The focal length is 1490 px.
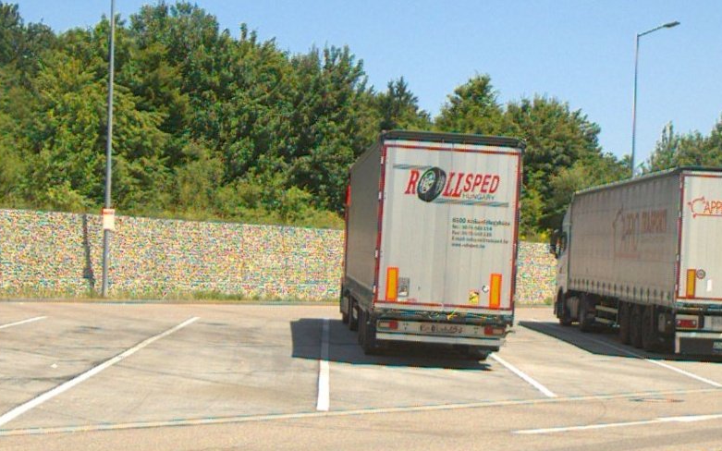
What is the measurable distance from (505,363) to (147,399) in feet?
36.3

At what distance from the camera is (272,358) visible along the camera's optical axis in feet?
88.2

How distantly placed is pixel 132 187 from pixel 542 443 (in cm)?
3876

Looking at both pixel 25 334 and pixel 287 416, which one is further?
pixel 25 334

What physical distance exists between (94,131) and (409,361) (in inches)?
1034

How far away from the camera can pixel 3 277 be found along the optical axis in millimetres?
45828

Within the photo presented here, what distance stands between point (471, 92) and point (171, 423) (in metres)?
54.8

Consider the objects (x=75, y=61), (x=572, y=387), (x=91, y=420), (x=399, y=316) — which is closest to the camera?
(x=91, y=420)

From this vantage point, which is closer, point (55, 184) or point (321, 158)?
point (55, 184)

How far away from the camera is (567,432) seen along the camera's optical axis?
15.9 meters

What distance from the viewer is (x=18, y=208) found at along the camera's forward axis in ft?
158

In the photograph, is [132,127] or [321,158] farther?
[321,158]

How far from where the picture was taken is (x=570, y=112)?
244 ft

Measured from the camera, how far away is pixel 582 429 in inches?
652

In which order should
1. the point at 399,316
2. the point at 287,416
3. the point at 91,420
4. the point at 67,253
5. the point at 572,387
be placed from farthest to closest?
the point at 67,253 → the point at 399,316 → the point at 572,387 → the point at 287,416 → the point at 91,420

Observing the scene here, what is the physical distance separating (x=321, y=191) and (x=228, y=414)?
4141cm

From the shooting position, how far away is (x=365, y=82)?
211 feet

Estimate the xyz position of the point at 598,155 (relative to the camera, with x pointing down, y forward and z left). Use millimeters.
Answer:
(-3300, 74564, -11845)

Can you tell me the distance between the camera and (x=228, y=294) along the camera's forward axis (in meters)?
51.3

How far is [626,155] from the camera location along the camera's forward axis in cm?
7883

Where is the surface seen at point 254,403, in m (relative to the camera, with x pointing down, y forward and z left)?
(2.18, 19.14, 1.37)

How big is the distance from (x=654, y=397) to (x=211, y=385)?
6599 millimetres

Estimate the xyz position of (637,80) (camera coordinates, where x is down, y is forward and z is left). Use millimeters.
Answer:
(-6371, 69455, -12791)
